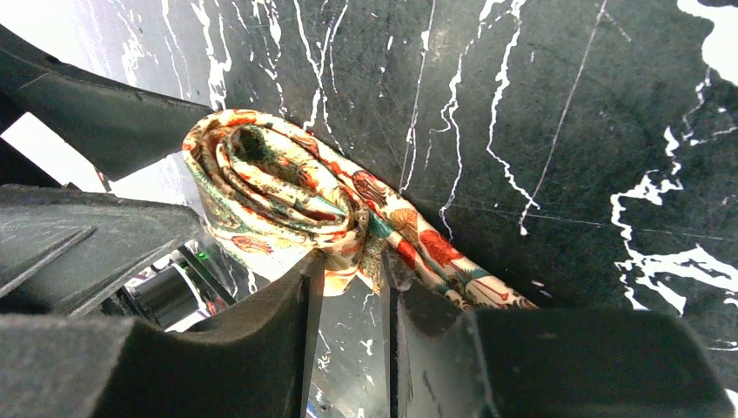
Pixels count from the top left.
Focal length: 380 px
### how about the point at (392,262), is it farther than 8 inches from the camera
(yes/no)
no

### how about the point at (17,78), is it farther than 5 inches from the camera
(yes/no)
yes

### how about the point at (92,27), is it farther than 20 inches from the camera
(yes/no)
no

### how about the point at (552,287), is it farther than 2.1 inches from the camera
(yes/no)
yes

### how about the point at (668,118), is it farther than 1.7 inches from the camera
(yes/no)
yes

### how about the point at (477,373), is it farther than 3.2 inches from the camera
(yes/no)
no

